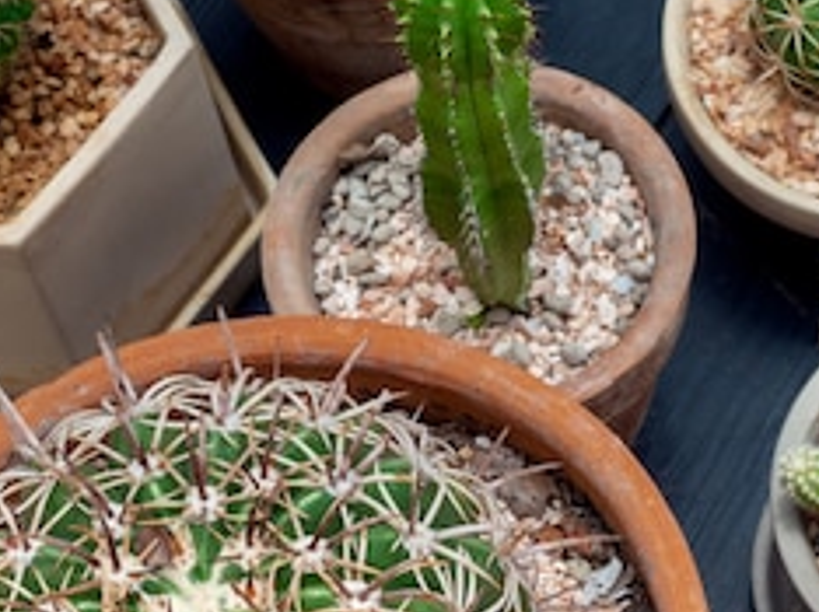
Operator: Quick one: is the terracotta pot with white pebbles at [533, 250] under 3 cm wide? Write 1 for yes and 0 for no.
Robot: 0
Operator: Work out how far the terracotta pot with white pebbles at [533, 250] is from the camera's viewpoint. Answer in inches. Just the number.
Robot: 27.5
